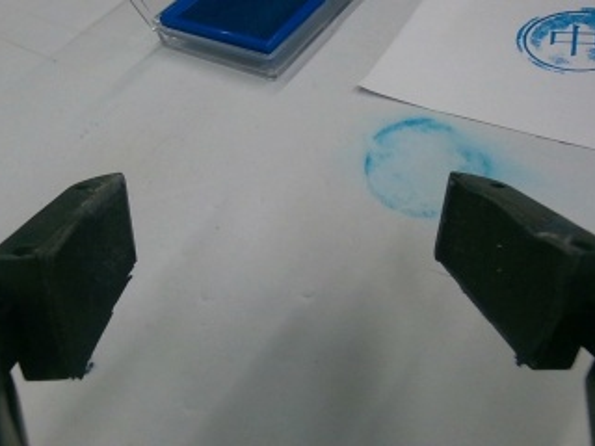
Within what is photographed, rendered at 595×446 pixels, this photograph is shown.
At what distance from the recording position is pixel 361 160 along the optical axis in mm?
166

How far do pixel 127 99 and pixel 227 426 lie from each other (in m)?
0.177

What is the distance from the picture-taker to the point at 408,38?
204mm

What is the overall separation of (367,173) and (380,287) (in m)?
0.048

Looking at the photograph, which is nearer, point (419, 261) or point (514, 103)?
point (419, 261)

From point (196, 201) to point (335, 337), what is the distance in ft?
0.264

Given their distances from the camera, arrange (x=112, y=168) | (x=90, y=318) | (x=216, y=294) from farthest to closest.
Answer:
1. (x=112, y=168)
2. (x=216, y=294)
3. (x=90, y=318)

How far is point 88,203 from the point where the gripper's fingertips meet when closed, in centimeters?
4.8

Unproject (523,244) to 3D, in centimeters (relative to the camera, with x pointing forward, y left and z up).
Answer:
(7.8, -4.2, -0.4)

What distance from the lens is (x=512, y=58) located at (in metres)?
0.184

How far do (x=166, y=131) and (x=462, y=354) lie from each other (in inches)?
6.23

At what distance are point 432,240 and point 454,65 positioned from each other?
0.306 ft

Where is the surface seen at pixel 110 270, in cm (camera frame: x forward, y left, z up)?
(8.8, 4.2, -1.1)

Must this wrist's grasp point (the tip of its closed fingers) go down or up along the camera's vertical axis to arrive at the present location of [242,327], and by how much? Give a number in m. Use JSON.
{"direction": "down", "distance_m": 0.040}

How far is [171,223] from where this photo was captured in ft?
0.532

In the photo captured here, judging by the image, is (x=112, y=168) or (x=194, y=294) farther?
(x=112, y=168)

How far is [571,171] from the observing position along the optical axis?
5.86 inches

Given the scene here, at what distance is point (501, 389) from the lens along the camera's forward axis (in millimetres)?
115

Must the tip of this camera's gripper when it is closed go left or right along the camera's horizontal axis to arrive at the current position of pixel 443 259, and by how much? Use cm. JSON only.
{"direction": "right", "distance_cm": 4.0}

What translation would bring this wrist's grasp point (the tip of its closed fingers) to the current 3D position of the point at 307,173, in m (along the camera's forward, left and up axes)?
(0.059, -0.008, 0.016)

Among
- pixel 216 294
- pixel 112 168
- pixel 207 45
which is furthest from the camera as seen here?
pixel 207 45

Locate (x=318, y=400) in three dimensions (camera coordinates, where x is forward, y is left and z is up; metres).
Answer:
(0.119, -0.006, -0.052)

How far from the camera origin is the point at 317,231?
0.495 ft

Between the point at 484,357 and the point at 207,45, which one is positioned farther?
the point at 207,45

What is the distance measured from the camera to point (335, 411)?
0.117 meters

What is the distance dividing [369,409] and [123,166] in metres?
0.148

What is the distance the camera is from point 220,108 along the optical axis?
0.198 metres
